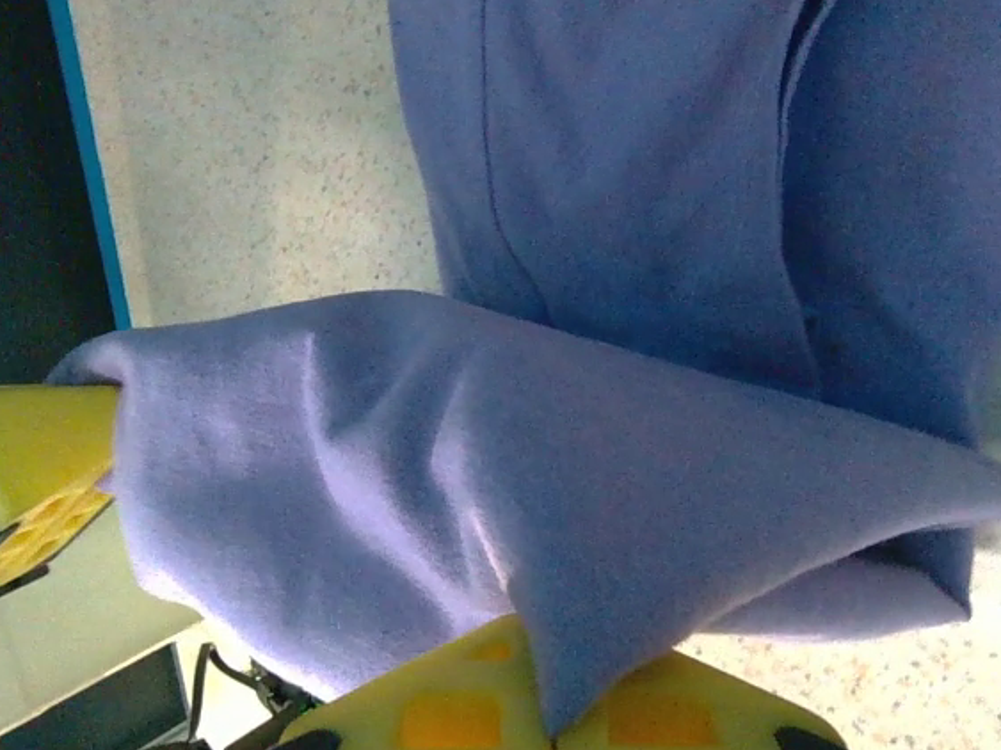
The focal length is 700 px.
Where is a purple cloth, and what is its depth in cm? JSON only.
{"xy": [367, 475], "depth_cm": 13.2}
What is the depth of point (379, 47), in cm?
27.8
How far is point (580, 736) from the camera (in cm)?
6.3
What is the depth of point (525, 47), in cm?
22.7
